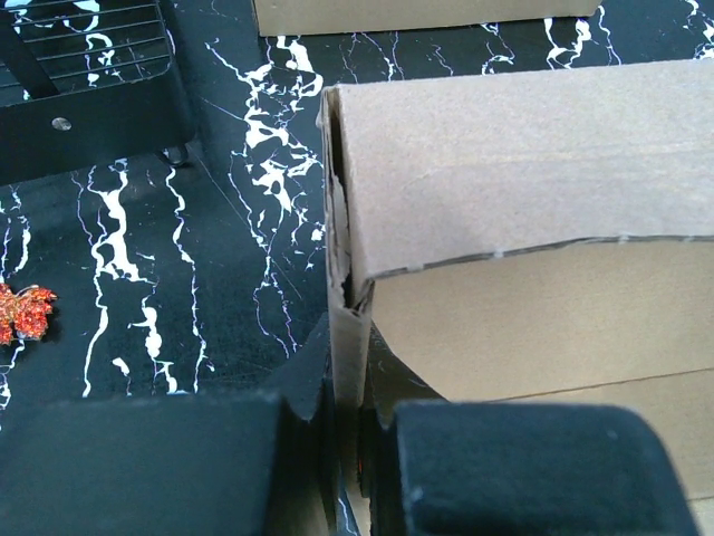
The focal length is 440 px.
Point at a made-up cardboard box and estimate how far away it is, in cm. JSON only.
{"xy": [281, 17], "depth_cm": 30.0}
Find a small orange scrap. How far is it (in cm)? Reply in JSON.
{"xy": [26, 309], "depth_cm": 23.2}
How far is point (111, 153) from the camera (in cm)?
24.1
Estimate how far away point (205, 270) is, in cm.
25.2
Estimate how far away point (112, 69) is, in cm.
29.5
